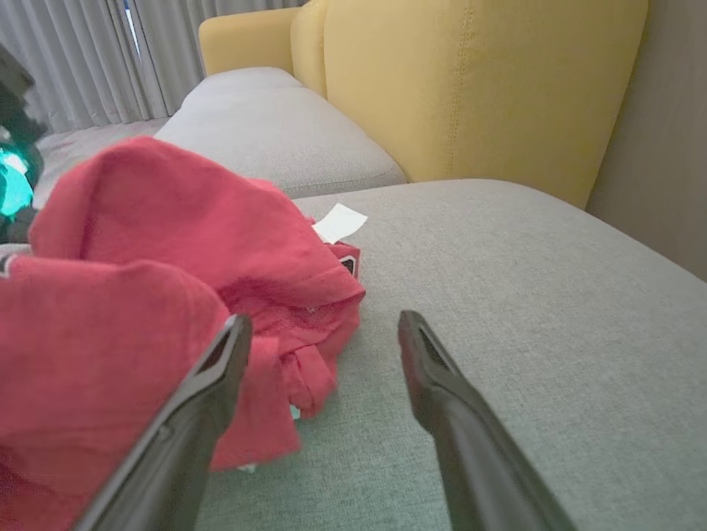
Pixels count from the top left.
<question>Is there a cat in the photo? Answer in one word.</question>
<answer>No</answer>
<question>please estimate depth for the spot at (1, 162)
(in meters) Just the number.</question>
<answer>0.193</answer>
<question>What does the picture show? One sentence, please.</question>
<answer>A robot gripper's two dark fingers reach toward a crumpled piece of fabric clothing lying on a sofa, with curtains in the background.</answer>
<question>Does the spot at (638, 509) lie beyond 0.27 metres of the camera? Answer yes or no.</question>
<answer>No.</answer>
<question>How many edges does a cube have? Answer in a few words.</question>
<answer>Twelve edges</answer>
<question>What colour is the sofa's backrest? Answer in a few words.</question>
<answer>Mustard yellow</answer>
<question>How far away from the viewer does the yellow armchair at (473, 82) sit? (in meters) Just the number.</question>
<answer>0.543</answer>
